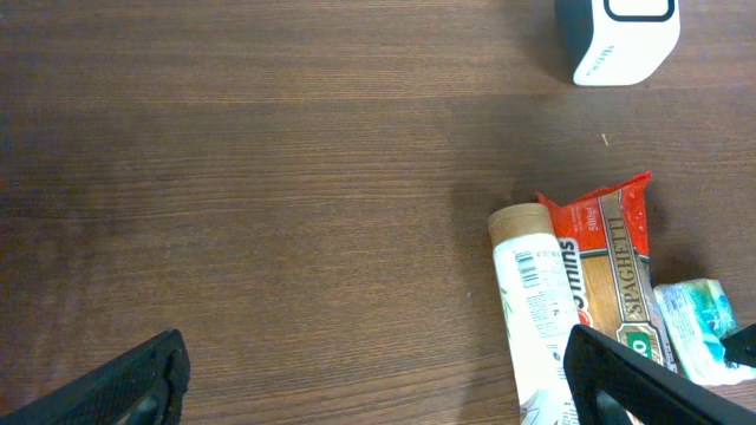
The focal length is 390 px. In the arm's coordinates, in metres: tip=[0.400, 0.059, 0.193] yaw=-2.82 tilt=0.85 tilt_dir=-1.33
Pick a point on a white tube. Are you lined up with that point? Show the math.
White tube: pixel (541, 319)
Spot straight below the gripper: (353, 362)
Gap right in the image ≈ 0.131 m
Gap up in the image ≈ 0.028 m
Image right, in the arm's axes = (cos(yaw), sin(yaw)) = (cos(-2.82), sin(-2.82)) = (-0.949, -0.316)
Image up, in the arm's axes = (-sin(yaw), cos(yaw)) = (0.316, -0.949)
Move = gap right · image right + gap up · image up = 0.131 · (-0.949, -0.316) + 0.028 · (0.316, -0.949) = (-0.115, -0.068) m
New position = tip + move = (0.400, 0.059) + (-0.115, -0.068) = (0.285, -0.009) m
Distance to move = √((-0.115)² + (-0.068)²) = 0.134 m
Lined up (within 0.02 m)? 0.134 ≥ 0.02, so no
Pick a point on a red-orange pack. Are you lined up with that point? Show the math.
Red-orange pack: pixel (599, 223)
Spot straight below the gripper: (353, 362)
Gap right in the image ≈ 0.185 m
Gap up in the image ≈ 0.100 m
Image right, in the arm's axes = (cos(yaw), sin(yaw)) = (cos(-2.82), sin(-2.82)) = (-0.949, -0.316)
Image up, in the arm's axes = (-sin(yaw), cos(yaw)) = (0.316, -0.949)
Move = gap right · image right + gap up · image up = 0.185 · (-0.949, -0.316) + 0.100 · (0.316, -0.949) = (-0.144, -0.153) m
New position = tip + move = (0.400, 0.059) + (-0.144, -0.153) = (0.256, -0.094) m
Distance to move = √((-0.144)² + (-0.153)²) = 0.210 m
Lined up (within 0.02 m)? 0.210 ≥ 0.02, so no
